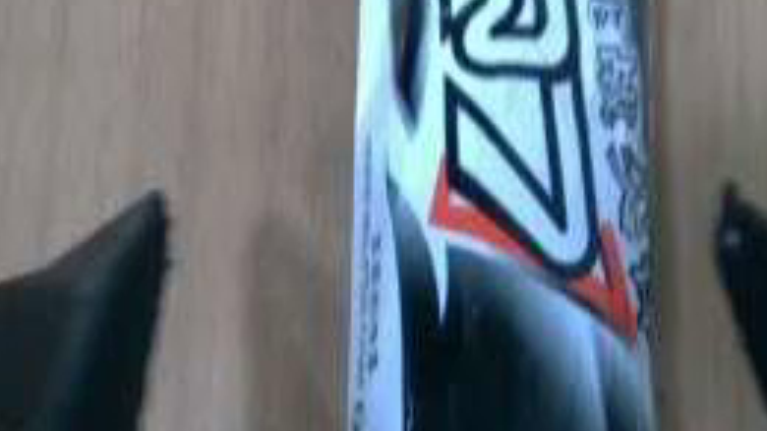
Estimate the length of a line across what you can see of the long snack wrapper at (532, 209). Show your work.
Real span ≈ 3.8 cm
Opposite edges: (355, 209), (647, 209)
Apparent span = 647 - 355 = 292 px
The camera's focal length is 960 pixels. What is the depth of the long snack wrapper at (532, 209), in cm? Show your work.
Distance = focal length · real span / apparent span = 960 · 3.8 / 292 = 12.5 cm
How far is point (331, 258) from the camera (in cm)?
15.0
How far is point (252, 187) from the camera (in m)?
0.155
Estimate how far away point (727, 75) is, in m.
0.143
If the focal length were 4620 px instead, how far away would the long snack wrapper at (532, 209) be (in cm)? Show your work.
Distance = focal length · real span / apparent span = 4620 · 3.8 / 292 = 60.1 cm
